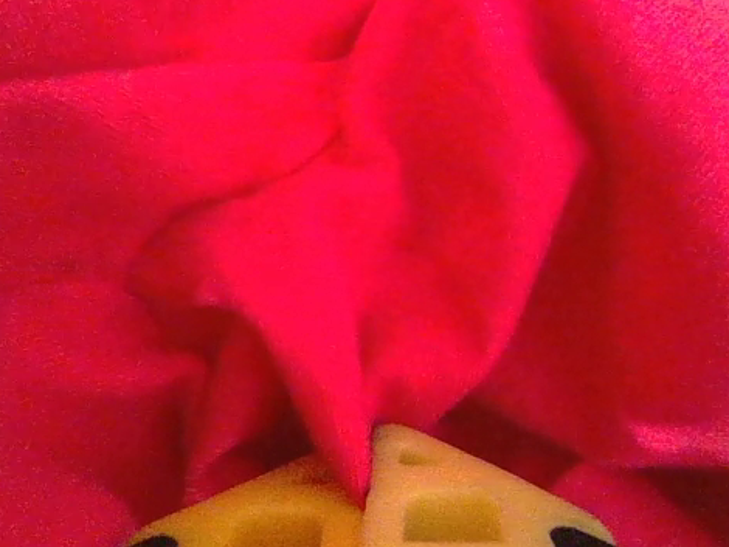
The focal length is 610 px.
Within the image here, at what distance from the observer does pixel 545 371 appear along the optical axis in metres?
0.101

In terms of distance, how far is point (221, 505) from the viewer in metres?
0.072

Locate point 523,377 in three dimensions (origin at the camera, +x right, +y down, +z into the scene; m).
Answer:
(0.026, 0.017, 0.102)

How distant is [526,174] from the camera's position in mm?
86

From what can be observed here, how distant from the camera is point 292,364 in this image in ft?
0.267

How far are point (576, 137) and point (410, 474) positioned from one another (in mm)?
52

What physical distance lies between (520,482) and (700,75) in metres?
0.057

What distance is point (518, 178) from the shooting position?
3.38 inches

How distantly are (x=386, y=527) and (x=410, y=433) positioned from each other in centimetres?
2.4

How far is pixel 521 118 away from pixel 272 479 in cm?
5.9

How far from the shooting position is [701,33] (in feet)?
0.258

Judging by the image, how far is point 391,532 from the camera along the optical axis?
6.6 centimetres

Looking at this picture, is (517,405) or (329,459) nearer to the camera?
(329,459)

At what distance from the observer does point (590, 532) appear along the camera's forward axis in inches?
2.55

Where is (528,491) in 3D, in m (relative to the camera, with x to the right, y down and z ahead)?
(0.019, 0.026, 0.073)
